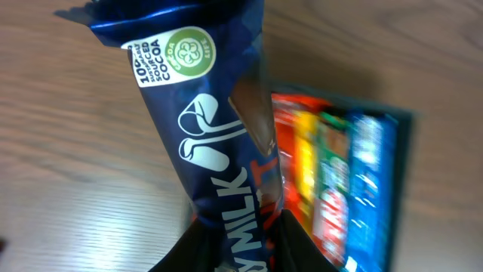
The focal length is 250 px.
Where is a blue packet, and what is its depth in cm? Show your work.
Pixel: (373, 135)
Opposite edges: (350, 192), (390, 193)
Size in pixels = √((390 − 350)² + (193 − 192)²) = 40 px
Physical size ≈ 3.8 cm
Depth = focal length × physical size / size in pixels = 250 × 3.8 / 40 = 23.8 cm
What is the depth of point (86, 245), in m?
0.249
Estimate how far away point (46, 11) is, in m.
0.241
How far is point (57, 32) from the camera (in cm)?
24.3
